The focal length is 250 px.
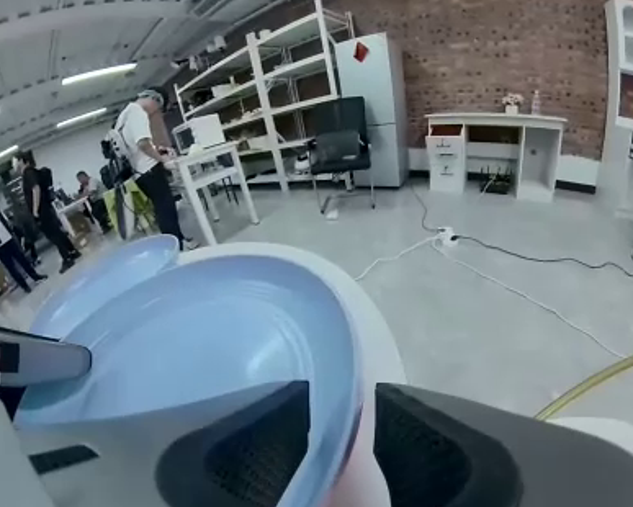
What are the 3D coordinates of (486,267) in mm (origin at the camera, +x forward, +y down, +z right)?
(1127, 68, 886)

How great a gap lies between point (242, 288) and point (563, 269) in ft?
5.115

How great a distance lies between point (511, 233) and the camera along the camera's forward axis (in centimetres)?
133.8

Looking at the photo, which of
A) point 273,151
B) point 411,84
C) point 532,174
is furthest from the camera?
point 273,151

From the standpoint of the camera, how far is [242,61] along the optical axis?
279.1cm

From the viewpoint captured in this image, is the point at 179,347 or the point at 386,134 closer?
the point at 179,347

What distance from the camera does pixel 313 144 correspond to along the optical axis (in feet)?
6.354

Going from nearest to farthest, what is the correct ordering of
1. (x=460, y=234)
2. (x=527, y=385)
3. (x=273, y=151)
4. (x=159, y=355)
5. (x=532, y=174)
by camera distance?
(x=159, y=355) → (x=527, y=385) → (x=460, y=234) → (x=532, y=174) → (x=273, y=151)

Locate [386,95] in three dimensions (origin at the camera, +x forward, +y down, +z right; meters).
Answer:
(1.952, -1.412, 0.602)

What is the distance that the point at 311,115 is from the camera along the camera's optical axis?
3.002 meters

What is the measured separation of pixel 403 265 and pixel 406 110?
1.958 meters

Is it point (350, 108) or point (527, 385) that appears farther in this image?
point (350, 108)

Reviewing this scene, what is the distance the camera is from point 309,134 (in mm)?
3163

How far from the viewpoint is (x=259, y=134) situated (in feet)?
11.089

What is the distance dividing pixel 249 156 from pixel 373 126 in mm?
2390

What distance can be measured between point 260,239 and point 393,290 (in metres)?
1.192

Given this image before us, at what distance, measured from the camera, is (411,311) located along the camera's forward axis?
39.52 inches

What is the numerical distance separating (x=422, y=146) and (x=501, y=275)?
196.2 cm

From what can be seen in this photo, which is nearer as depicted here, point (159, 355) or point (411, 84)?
point (159, 355)

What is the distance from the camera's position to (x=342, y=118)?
2.127 metres

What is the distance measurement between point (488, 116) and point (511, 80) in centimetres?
61.4

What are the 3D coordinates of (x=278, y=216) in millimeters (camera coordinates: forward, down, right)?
(2349, -351, -359)

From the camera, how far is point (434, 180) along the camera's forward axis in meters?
2.150
